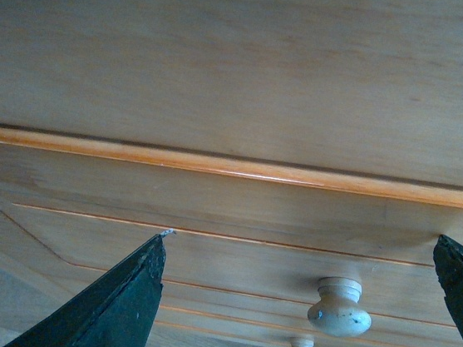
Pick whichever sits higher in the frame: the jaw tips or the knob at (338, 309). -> The jaw tips are higher in the frame.
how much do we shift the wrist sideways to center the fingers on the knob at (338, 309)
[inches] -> Estimate: 0.8 inches to the right.
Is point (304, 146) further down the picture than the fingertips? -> No.
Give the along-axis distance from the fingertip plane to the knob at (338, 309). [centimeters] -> 0.6 centimeters in the pointing direction.
